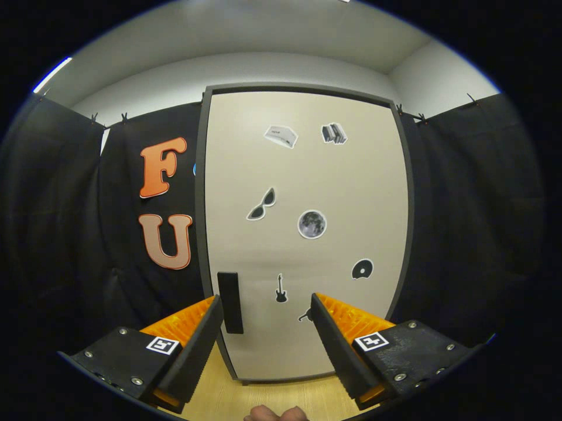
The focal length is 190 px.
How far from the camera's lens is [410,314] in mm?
830

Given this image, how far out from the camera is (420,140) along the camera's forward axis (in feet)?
2.76

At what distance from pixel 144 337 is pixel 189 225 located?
69.5 cm

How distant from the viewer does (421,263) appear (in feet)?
2.72

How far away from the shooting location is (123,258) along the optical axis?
654 mm

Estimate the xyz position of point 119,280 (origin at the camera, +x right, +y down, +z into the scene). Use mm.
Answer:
(-773, 382, 617)

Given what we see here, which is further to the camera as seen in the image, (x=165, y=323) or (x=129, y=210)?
(x=129, y=210)

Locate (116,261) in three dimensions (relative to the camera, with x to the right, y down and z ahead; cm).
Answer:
(-78.0, 26.9, 62.8)

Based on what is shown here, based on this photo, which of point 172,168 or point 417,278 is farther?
point 417,278

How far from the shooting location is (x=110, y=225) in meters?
0.64

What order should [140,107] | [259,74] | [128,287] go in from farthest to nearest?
[259,74], [140,107], [128,287]

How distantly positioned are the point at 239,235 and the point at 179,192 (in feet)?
1.79

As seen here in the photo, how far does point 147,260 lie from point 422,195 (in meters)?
1.43

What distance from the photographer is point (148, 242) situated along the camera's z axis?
0.68 m

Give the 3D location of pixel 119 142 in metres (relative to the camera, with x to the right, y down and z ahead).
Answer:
(-0.846, -0.436, 0.680)

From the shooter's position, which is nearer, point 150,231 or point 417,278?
point 150,231

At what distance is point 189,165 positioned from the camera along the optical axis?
2.303 feet

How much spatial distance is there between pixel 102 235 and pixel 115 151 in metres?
0.51

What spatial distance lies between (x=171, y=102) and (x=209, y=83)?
0.24 meters

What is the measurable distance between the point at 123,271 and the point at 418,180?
160.2 cm

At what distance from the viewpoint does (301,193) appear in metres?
0.29

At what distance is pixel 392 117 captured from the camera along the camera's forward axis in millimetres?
279

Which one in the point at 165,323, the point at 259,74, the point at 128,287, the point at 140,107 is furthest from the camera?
the point at 259,74
